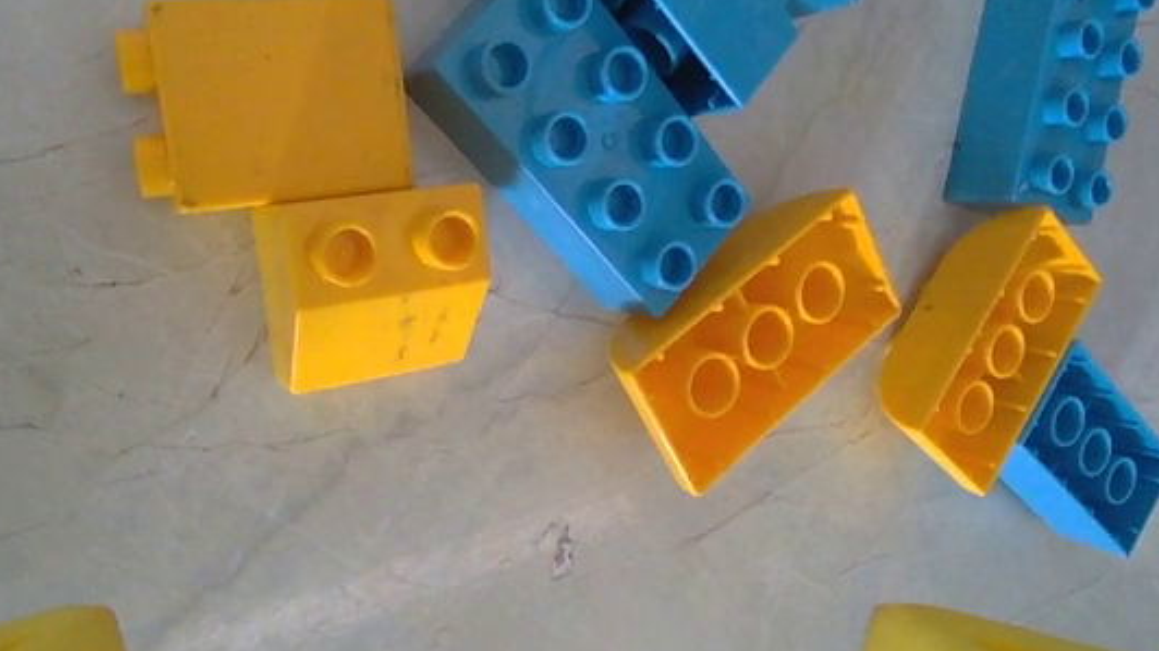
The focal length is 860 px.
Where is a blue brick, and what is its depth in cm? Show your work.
Location: (534, 83)
Opposite edges: (471, 7), (704, 262)
Size in the image = √((704 − 471)² + (262 − 7)²) = 345 px
Physical size ≈ 6.4 cm
Distance from the camera = focal length × physical size ÷ size in the image = 860 × 6.4 ÷ 345 = 16.0 cm
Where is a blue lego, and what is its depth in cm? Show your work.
Location: (1057, 51)
Opposite edges: (975, 60), (1119, 92)
Size in the image = √((1119 − 975)² + (92 − 60)²) = 148 px
Physical size ≈ 3.6 cm
Distance from the camera = focal length × physical size ÷ size in the image = 860 × 3.6 ÷ 148 = 20.9 cm
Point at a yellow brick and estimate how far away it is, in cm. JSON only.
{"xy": [375, 281], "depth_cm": 12.8}
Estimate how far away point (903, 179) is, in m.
0.210
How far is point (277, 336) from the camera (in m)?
0.144
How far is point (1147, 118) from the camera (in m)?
0.248
